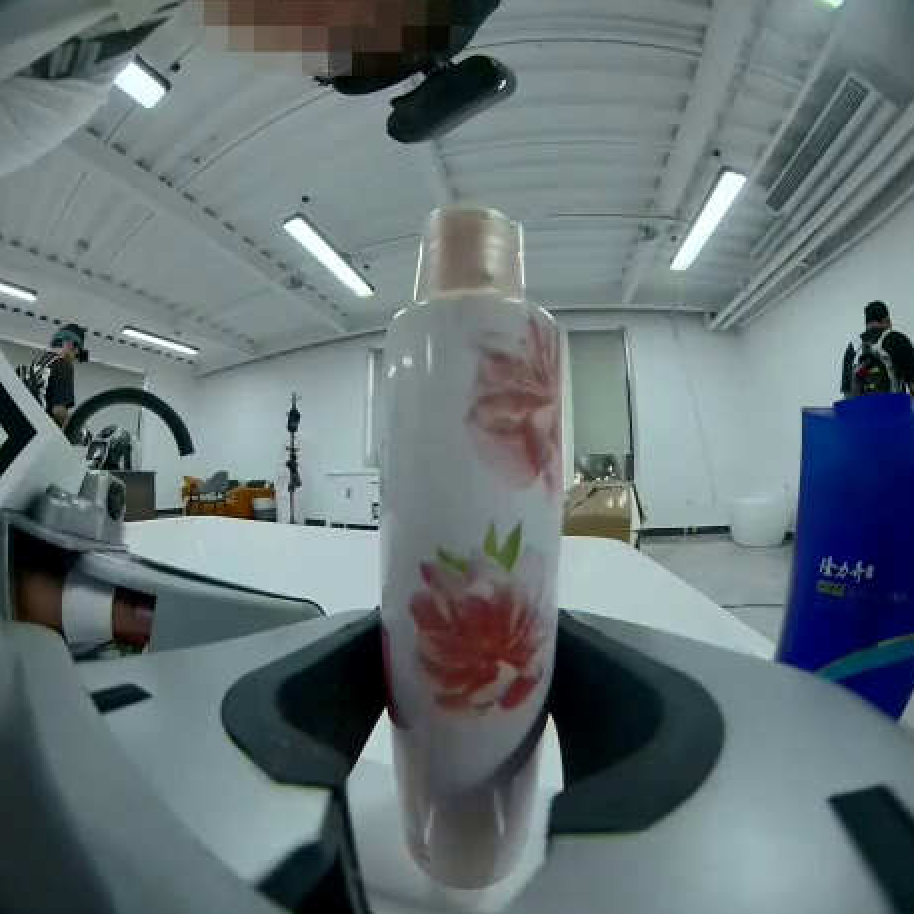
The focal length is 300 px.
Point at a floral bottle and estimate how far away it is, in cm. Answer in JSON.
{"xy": [467, 611], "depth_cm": 6.3}
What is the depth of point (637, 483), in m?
3.283
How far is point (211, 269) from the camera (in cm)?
230.0
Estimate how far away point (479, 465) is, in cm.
6.3
